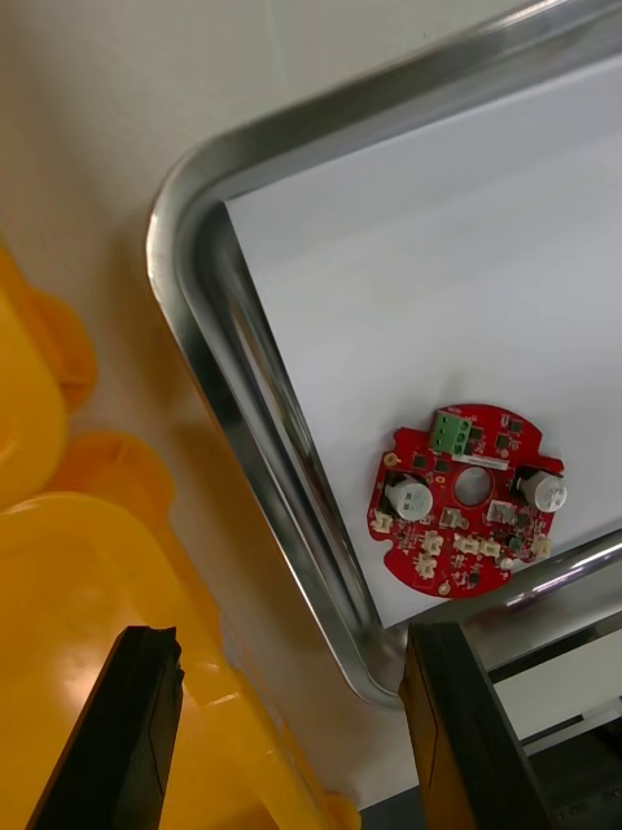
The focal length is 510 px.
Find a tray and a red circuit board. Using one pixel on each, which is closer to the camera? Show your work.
Tray: pixel (197, 266), depth ~ 17.1 cm
Red circuit board: pixel (502, 523), depth ~ 23.3 cm
Depths: 17.1 < 23.3
Answer: tray
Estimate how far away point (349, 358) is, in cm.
20.8
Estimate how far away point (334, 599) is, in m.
0.21
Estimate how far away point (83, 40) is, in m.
0.16
